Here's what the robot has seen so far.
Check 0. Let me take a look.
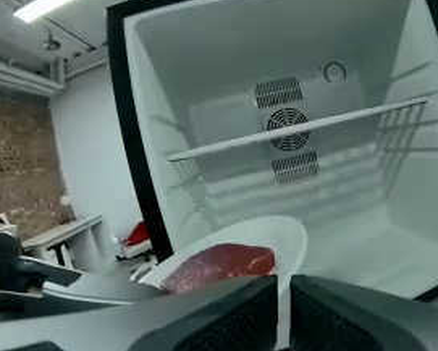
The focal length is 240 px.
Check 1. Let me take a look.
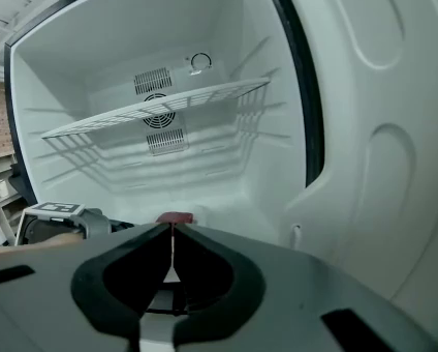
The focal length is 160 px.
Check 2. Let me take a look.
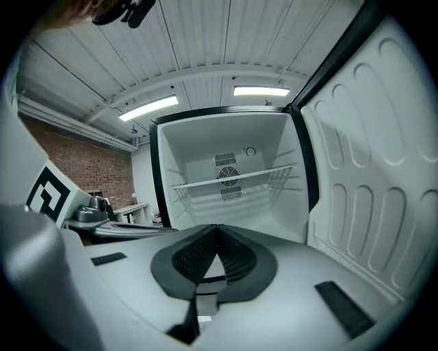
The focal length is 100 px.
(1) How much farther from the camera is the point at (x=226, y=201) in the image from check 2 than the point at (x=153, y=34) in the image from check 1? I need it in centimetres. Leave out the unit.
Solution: 24.1
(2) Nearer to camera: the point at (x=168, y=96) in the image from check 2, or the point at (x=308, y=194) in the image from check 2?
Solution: point at (x=308, y=194) in the image from check 2
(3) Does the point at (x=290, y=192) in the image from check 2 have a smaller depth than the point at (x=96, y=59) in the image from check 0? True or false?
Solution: True.
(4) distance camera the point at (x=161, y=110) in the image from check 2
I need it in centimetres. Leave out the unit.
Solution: 209.0
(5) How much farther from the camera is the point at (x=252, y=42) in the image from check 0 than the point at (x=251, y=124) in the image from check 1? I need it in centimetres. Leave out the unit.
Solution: 4.5
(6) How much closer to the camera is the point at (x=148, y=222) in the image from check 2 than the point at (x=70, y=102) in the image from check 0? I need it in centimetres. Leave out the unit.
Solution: 63.2
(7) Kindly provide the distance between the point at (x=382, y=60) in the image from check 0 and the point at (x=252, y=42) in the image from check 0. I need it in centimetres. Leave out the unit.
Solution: 22.2
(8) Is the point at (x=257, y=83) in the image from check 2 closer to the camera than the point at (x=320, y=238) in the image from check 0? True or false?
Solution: False.
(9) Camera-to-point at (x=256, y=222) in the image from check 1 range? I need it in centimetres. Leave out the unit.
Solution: 31.8
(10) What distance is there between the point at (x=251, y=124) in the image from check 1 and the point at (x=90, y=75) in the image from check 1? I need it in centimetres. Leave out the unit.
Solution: 37.9
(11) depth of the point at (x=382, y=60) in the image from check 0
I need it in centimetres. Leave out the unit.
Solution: 31.9
